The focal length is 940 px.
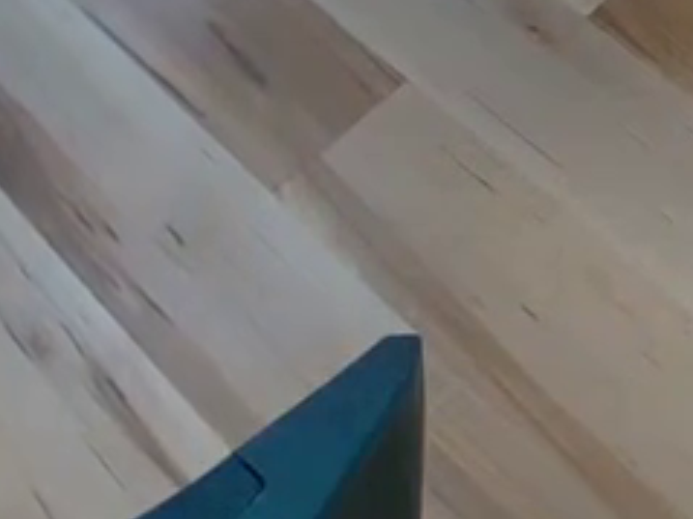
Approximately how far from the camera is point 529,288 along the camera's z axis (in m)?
0.20

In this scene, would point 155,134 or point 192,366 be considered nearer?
point 192,366

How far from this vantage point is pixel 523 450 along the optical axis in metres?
0.19

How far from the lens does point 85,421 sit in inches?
8.18

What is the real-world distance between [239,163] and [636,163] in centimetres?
9.3

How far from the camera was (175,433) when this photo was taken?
203 mm

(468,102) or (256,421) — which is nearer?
(256,421)

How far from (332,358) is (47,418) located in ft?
0.20

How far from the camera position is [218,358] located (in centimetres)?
20.8

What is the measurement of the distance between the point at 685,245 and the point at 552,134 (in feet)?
0.14

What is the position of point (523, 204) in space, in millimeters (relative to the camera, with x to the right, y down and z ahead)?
(41, -13, 212)

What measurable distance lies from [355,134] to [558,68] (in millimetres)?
52

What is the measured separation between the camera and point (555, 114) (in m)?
0.22

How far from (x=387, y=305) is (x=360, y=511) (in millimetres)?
133

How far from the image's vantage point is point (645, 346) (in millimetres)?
193

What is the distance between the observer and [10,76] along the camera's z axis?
9.89 inches

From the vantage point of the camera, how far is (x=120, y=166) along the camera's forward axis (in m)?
0.23

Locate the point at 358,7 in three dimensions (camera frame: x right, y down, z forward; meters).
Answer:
(0.004, -0.065, 0.244)

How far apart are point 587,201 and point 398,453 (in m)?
0.14

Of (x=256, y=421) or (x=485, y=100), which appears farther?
(x=485, y=100)

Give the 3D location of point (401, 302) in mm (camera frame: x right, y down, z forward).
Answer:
(13, 9, 207)
